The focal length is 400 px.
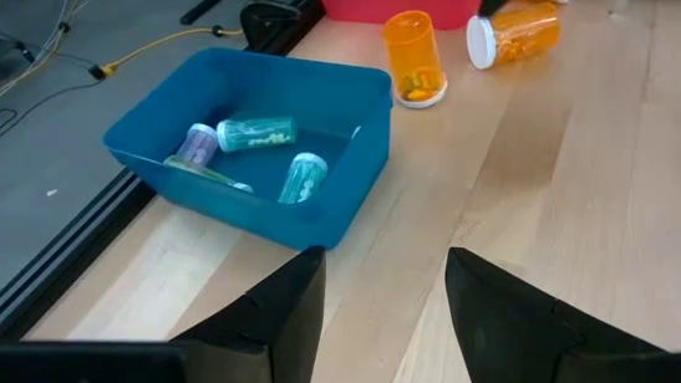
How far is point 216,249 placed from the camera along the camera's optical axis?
0.974ft

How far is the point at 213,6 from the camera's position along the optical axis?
112.79 inches

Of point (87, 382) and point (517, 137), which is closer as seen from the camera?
point (87, 382)

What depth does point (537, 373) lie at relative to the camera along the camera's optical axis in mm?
62

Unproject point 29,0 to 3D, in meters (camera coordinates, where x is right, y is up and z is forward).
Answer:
(-2.777, 1.706, 3.668)

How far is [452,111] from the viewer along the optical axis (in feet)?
1.124

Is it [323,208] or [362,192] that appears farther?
[362,192]

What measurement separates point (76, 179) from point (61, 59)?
1.407 m

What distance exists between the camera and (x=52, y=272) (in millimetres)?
294

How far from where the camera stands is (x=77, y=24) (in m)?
3.091

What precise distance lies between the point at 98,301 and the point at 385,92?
0.248 m

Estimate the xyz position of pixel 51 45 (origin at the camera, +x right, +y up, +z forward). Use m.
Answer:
(-2.057, 1.042, 2.915)

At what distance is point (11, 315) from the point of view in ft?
0.906

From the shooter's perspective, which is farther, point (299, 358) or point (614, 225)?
point (614, 225)

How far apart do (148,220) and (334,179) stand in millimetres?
182

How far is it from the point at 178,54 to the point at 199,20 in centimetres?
42.5

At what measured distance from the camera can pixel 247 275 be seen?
0.907 ft

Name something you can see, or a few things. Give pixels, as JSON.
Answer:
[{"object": "blue bin", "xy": [346, 144]}]
